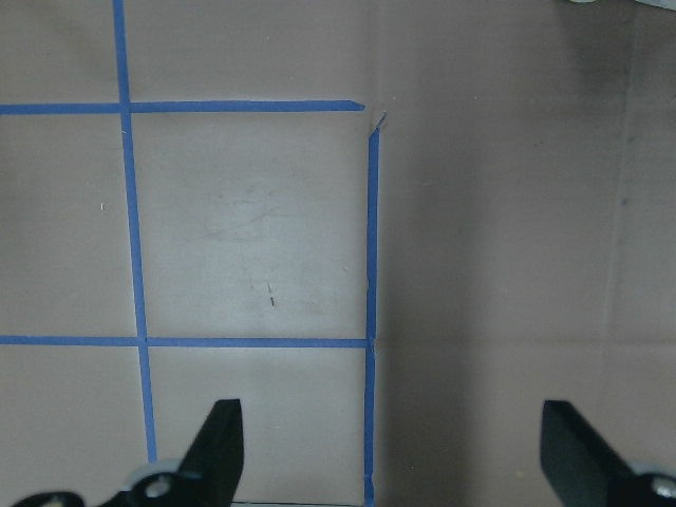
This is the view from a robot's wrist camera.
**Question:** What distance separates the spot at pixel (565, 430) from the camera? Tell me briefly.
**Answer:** From the viewpoint of this photo, the spot at pixel (565, 430) is 11.9 cm away.

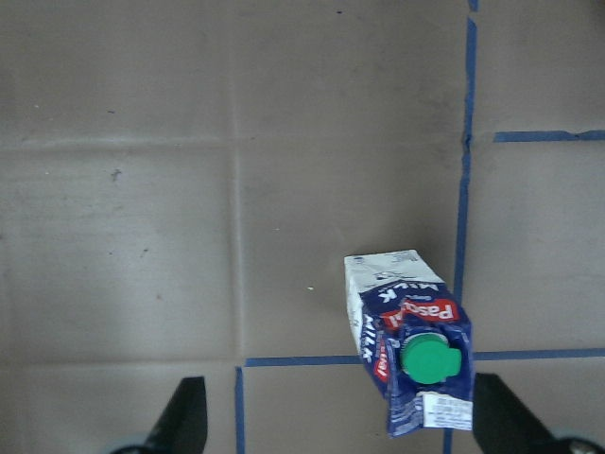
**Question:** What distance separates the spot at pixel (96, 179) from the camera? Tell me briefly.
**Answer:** From the viewpoint of this photo, the spot at pixel (96, 179) is 44.4 cm away.

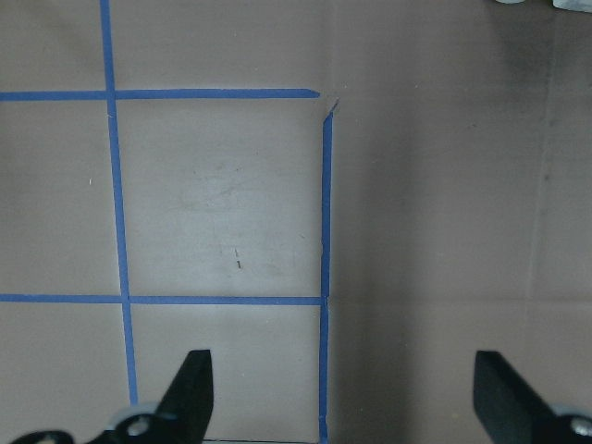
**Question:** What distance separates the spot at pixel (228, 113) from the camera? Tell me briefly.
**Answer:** From the viewpoint of this photo, the spot at pixel (228, 113) is 47.1 cm away.

